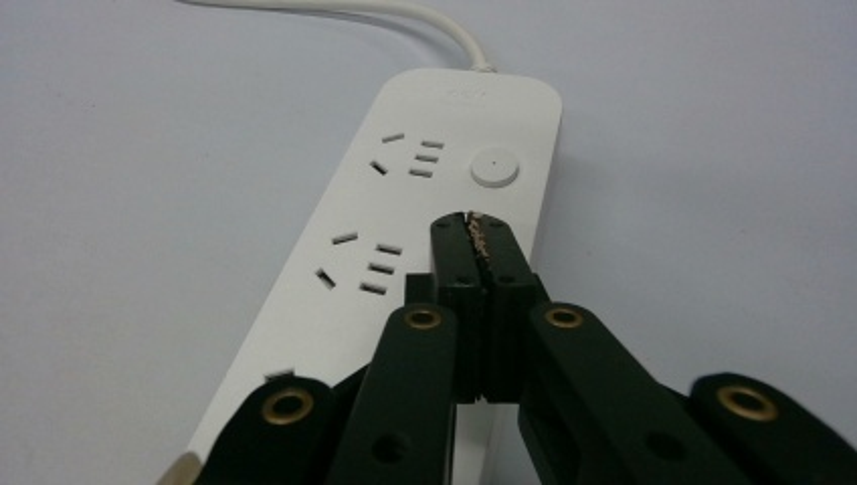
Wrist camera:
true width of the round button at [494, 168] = 15mm
